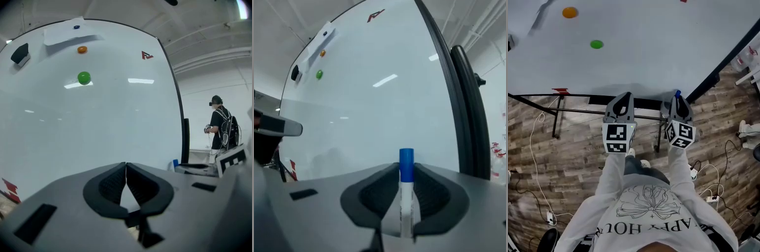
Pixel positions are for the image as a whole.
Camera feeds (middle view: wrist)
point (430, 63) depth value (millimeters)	116
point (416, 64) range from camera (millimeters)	128
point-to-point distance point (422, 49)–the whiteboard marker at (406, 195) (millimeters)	223
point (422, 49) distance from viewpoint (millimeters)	123
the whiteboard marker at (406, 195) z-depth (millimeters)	100
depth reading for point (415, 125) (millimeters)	126
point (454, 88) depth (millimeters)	97
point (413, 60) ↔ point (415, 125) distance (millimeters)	112
